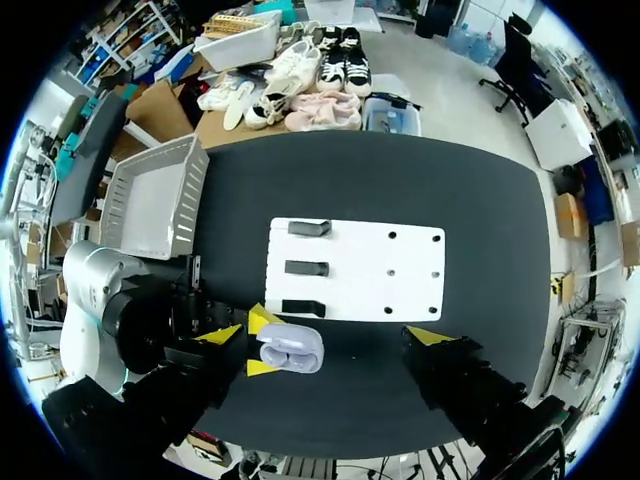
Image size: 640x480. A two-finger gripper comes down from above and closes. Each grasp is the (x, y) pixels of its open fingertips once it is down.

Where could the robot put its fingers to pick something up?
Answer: [[305, 318], [306, 293]]

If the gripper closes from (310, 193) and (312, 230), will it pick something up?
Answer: No

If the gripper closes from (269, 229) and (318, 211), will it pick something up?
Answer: No

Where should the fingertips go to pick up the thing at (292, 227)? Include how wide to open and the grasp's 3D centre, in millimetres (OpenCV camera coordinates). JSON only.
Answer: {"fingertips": [[310, 243], [311, 217]], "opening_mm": 42, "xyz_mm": [-21, -33, 333]}

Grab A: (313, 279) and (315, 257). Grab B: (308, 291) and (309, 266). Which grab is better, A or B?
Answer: A

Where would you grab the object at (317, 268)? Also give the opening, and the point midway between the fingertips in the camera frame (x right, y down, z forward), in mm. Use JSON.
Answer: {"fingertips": [[307, 281], [309, 255]], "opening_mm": 42, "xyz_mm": [-25, 27, 328]}

